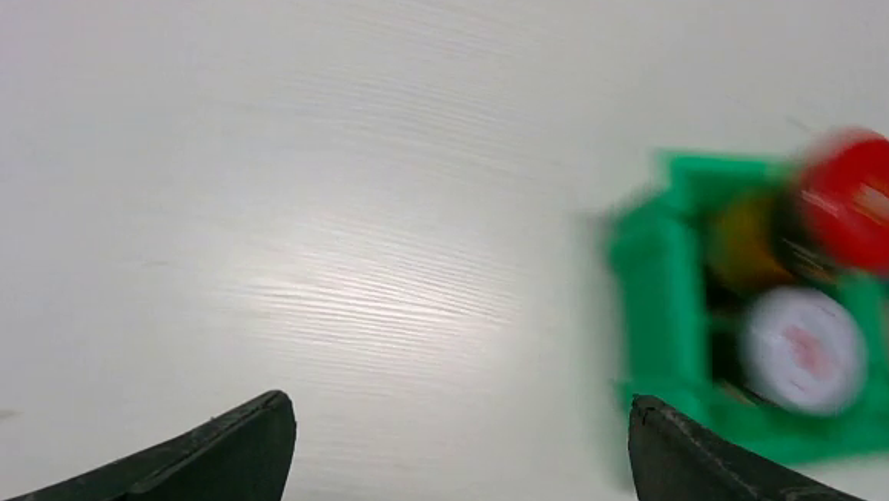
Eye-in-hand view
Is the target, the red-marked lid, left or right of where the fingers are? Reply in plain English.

To reach the red-marked lid, the hand has to go right.

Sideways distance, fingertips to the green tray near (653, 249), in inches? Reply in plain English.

The horizontal offset in the image from the tool tip to the green tray is 3.8 inches to the right.

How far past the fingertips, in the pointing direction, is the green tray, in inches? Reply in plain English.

The along-axis distance from the fingertips to the green tray works out to 6.2 inches.

